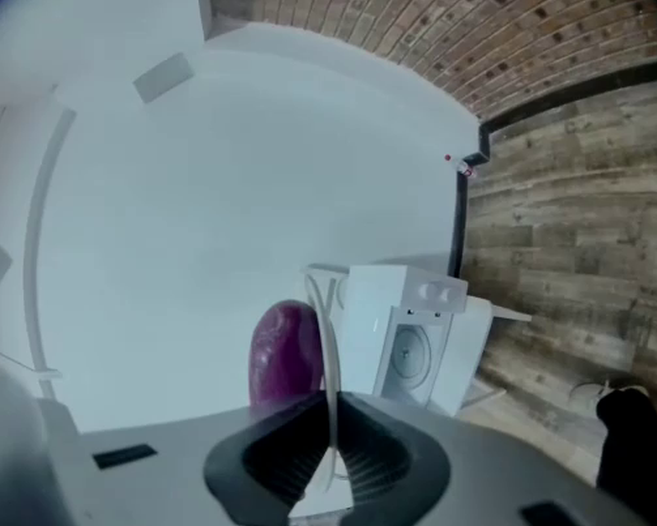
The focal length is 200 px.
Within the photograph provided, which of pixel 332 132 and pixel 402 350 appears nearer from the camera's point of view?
pixel 402 350

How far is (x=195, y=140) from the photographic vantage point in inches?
23.59

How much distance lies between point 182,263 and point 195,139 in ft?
1.487

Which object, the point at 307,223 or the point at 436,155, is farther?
the point at 436,155

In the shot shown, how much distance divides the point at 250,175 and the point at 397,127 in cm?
68.5

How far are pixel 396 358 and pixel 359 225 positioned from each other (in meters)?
0.515

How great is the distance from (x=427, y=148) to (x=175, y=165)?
1.086 m

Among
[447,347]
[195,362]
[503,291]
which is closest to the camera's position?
[447,347]

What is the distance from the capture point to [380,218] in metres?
0.788

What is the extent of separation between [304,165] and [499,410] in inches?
50.15

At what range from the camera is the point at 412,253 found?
2.719 feet

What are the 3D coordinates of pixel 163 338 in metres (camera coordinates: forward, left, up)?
(0.555, 0.592, -0.251)

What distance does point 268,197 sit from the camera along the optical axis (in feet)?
2.197

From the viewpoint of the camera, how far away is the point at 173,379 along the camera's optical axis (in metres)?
0.552

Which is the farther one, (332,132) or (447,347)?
(332,132)

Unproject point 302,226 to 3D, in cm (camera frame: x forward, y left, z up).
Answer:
(70.1, 9.3, 13.1)

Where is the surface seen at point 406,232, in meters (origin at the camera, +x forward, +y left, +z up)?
(0.823, -0.338, 0.135)

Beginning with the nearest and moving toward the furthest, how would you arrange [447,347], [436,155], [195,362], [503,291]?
[447,347], [195,362], [503,291], [436,155]

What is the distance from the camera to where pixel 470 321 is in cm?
45.1

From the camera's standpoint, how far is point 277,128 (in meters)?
0.681

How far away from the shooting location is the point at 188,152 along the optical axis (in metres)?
0.594

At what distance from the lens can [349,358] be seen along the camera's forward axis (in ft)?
1.855

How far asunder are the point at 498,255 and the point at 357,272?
69.7 centimetres
